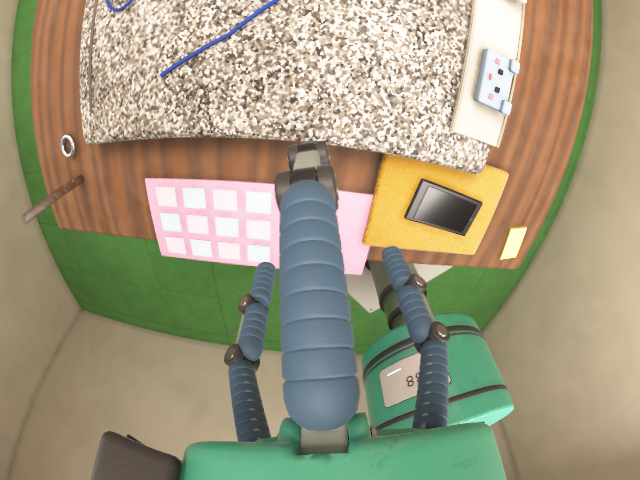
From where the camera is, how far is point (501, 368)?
1.590 m

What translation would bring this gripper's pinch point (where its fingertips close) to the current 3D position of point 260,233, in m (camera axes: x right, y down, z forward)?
(-0.111, -0.009, 0.276)

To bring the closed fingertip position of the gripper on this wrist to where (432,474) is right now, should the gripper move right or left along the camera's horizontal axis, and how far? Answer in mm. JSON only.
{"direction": "right", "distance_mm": 17}

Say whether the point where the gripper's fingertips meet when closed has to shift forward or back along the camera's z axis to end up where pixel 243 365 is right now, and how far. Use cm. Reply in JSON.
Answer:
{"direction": "back", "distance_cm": 5.1}

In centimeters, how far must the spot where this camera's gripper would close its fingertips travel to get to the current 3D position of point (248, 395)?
11.3

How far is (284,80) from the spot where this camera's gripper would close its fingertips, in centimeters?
23.1

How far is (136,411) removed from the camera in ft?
3.895

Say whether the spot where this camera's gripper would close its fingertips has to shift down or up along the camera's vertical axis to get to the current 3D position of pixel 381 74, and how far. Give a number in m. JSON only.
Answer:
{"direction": "up", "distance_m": 0.214}

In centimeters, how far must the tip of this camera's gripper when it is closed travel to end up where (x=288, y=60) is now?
24.5

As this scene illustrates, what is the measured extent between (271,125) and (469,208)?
370 mm

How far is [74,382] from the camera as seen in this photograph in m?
1.126

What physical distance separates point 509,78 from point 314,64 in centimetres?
28.4

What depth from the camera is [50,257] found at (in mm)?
1309

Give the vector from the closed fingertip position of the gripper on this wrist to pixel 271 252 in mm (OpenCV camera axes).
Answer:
(-96, 27, 304)

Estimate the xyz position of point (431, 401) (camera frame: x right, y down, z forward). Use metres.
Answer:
(0.049, 0.071, 0.088)

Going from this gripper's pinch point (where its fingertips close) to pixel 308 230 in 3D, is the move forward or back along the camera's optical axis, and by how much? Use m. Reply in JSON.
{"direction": "back", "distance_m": 0.118}

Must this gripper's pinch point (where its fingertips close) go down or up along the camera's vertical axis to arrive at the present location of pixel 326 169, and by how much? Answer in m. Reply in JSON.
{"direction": "up", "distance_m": 0.018}

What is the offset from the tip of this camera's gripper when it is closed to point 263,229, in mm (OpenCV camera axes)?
(-105, -16, 271)

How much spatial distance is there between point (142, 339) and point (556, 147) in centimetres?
270.4

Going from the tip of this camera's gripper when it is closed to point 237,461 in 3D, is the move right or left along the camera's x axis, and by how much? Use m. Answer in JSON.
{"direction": "left", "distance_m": 0.018}
